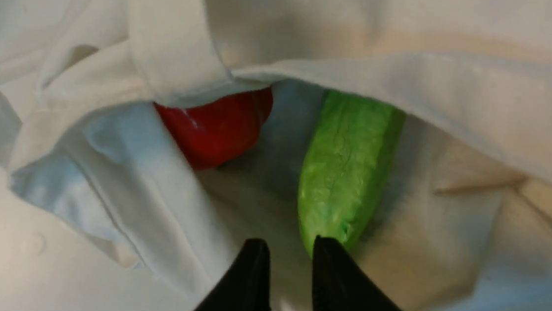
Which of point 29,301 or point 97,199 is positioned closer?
point 97,199

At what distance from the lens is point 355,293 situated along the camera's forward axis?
0.086 m

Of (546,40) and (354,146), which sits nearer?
(546,40)

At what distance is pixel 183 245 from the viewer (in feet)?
0.652

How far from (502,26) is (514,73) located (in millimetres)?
23

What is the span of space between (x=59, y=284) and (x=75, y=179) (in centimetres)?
10.2

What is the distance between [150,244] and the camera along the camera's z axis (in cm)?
19.3

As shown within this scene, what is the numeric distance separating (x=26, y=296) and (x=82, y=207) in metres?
0.103

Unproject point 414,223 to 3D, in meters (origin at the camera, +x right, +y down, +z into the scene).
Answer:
(0.076, 0.038, 0.247)

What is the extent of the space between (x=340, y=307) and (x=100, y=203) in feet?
0.438

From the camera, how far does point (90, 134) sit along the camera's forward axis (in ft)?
0.572

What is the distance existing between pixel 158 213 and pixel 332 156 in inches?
3.54

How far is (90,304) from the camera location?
0.824 feet

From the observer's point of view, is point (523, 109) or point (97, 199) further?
point (97, 199)

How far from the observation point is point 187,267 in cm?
20.2

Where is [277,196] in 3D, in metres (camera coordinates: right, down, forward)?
(0.001, 0.023, 0.259)

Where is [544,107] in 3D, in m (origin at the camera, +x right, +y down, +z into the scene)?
(0.066, -0.012, 0.111)

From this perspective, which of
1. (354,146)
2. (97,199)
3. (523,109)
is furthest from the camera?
(354,146)

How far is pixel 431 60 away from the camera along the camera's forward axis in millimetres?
117

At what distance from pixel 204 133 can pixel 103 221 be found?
5.6 cm

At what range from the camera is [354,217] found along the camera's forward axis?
0.727ft

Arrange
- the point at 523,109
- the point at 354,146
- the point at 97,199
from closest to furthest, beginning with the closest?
the point at 523,109 → the point at 97,199 → the point at 354,146

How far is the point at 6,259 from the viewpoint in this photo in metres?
0.255
